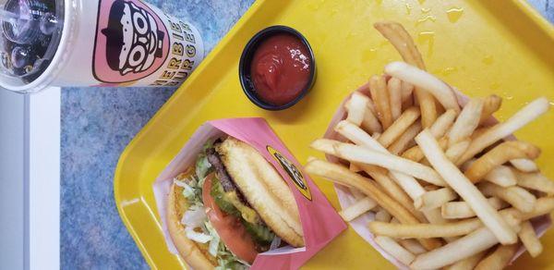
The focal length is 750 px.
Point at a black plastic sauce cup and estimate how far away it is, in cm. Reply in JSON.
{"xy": [248, 61], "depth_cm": 56.1}
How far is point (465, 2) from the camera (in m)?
0.541
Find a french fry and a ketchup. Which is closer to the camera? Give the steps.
French fry: pixel (367, 190), depth ≈ 47.1 cm
Ketchup: pixel (281, 68), depth ≈ 54.4 cm
Depths: 47.1 < 54.4
Closer: french fry
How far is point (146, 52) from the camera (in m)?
0.513
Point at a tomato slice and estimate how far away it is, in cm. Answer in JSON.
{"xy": [228, 227], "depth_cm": 54.8}
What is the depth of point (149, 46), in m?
0.513
